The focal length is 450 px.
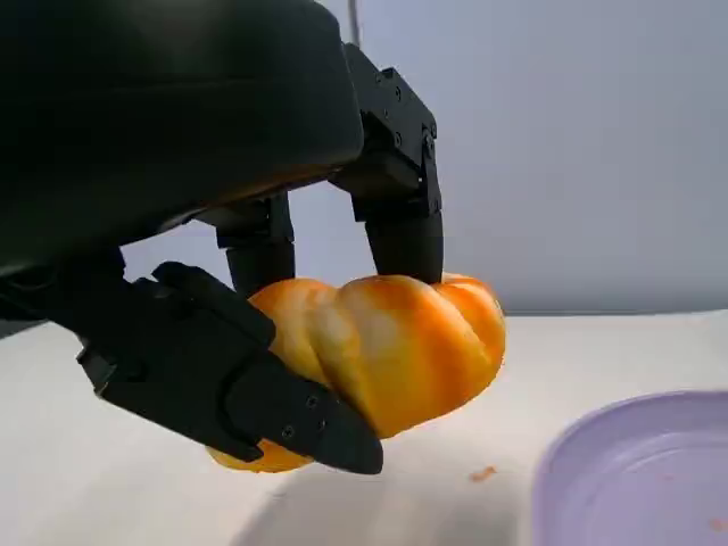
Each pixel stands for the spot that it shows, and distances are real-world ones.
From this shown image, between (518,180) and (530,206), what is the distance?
0.081ft

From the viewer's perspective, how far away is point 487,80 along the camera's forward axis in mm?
360

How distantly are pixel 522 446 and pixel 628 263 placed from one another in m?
0.217

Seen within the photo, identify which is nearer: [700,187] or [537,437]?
[537,437]

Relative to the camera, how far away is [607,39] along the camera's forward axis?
0.322 metres

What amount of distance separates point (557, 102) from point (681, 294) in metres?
0.181

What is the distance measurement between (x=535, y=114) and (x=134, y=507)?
14.75 inches

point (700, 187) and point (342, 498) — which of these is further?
point (700, 187)

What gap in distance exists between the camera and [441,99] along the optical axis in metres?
0.377

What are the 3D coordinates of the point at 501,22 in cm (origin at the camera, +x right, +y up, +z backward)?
(9.9, 19.2, -33.6)

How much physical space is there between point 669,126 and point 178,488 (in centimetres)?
39.8

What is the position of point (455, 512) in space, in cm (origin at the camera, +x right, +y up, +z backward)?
(3.6, -10.0, -18.7)

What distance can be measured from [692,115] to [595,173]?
0.072 m

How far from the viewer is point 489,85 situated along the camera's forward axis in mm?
361

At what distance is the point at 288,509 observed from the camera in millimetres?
205

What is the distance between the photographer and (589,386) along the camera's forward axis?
25.7 centimetres

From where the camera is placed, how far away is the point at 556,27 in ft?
1.079

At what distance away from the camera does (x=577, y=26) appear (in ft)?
1.067

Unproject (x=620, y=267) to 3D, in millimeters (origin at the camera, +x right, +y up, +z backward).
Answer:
(206, 6, -366)

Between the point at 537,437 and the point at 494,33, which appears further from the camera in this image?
the point at 494,33

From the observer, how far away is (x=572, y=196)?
0.364 metres
